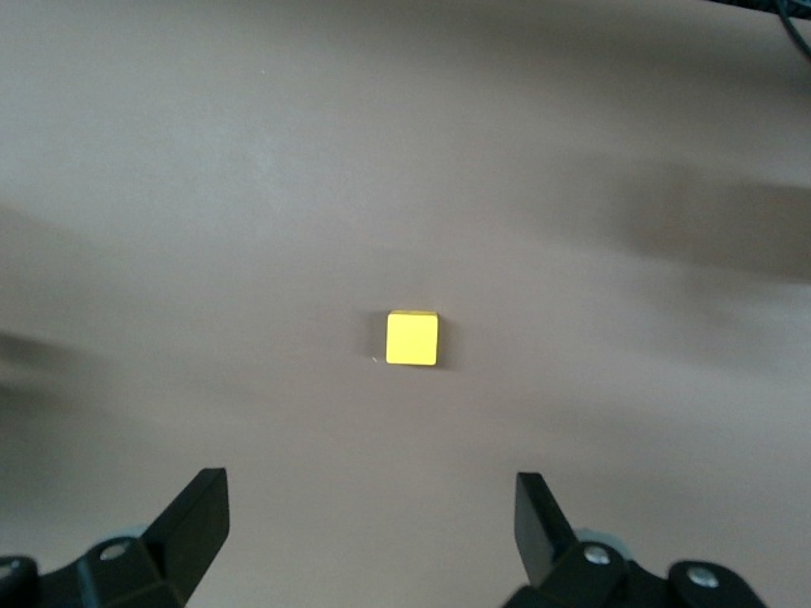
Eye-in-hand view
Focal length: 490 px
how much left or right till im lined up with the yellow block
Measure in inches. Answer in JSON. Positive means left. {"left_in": -0.7}
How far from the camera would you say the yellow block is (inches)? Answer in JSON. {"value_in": 19.2}
